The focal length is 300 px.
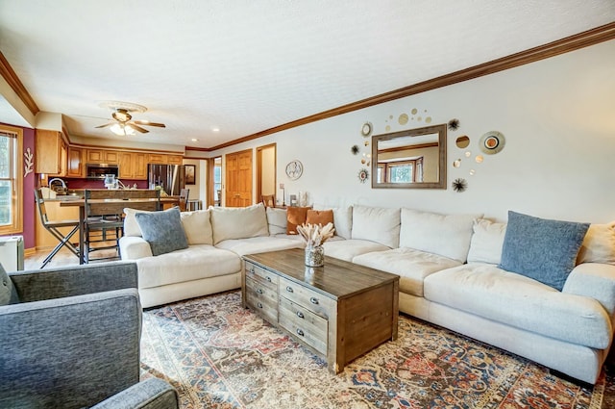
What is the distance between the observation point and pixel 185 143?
8078 mm

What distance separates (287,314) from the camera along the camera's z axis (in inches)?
88.4

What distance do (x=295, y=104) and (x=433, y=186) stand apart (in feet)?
7.56

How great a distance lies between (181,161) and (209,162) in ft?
2.73

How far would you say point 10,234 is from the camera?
4.84m

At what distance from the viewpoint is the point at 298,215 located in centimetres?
437

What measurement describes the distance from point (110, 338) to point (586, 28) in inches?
146

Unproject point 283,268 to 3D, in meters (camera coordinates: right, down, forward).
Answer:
(-0.19, 0.52, 2.44)

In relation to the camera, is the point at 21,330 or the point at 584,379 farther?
the point at 584,379

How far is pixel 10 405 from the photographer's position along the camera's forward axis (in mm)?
954

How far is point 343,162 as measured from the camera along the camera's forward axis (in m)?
4.71

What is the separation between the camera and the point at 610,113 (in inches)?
94.8

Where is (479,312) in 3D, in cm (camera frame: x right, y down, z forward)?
(124, 78, 214)

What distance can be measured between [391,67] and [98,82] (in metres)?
3.37

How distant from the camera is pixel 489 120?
3080 mm

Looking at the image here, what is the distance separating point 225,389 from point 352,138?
12.1ft

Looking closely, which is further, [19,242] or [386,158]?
[386,158]

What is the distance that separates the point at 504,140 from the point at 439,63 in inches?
39.7

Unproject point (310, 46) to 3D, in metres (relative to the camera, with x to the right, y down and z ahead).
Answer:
(0.03, -1.40, 2.64)

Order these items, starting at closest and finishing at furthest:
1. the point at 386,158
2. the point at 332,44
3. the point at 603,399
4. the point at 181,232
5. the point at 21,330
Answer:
the point at 21,330
the point at 603,399
the point at 332,44
the point at 181,232
the point at 386,158

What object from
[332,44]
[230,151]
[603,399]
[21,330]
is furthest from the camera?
[230,151]

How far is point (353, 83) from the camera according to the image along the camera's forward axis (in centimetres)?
358

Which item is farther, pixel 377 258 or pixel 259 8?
pixel 377 258
